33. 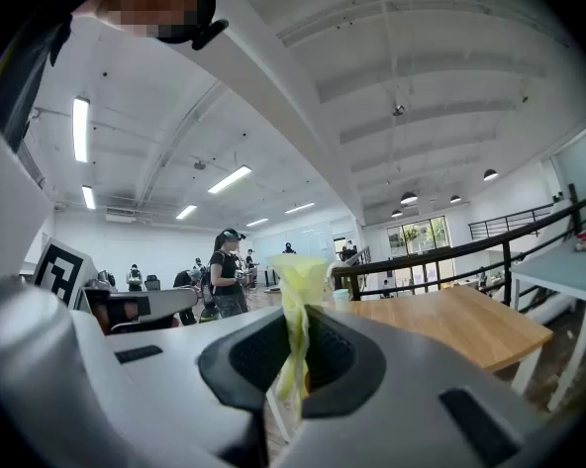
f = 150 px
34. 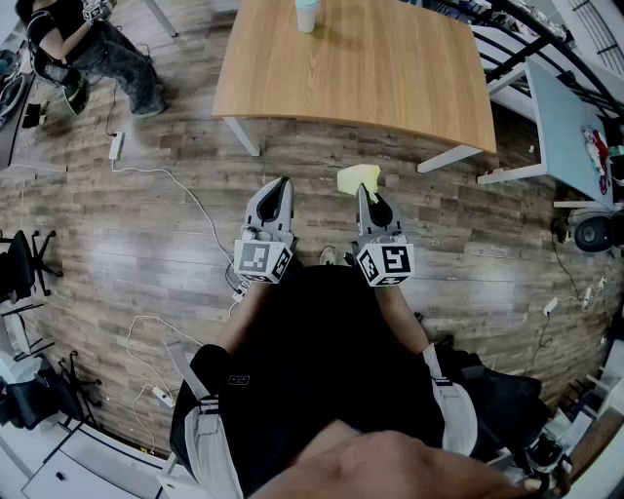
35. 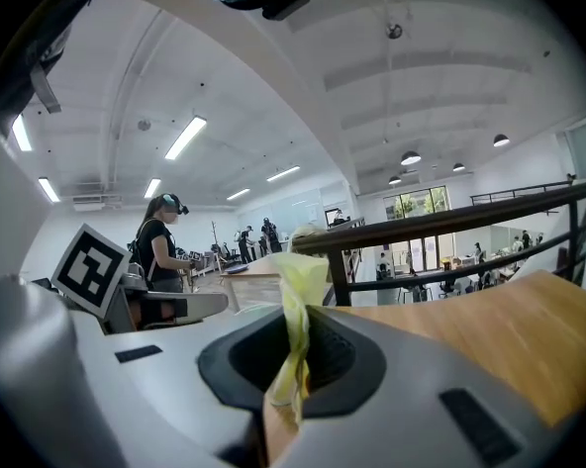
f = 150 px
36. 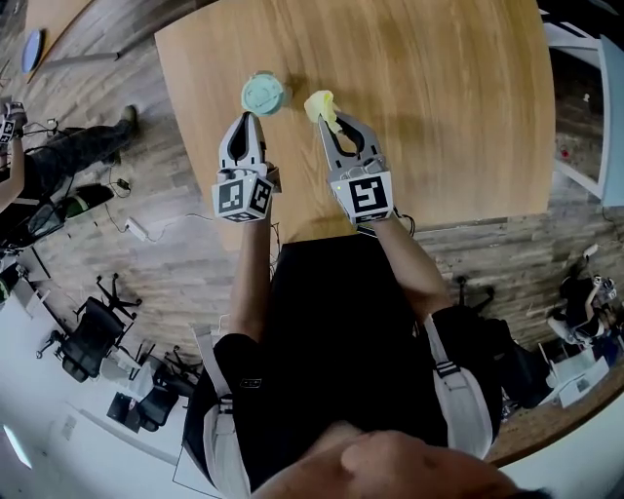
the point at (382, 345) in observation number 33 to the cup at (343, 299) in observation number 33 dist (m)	0.847
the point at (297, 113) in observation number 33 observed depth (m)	0.941
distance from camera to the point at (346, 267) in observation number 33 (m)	1.224
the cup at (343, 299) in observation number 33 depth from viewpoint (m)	0.791
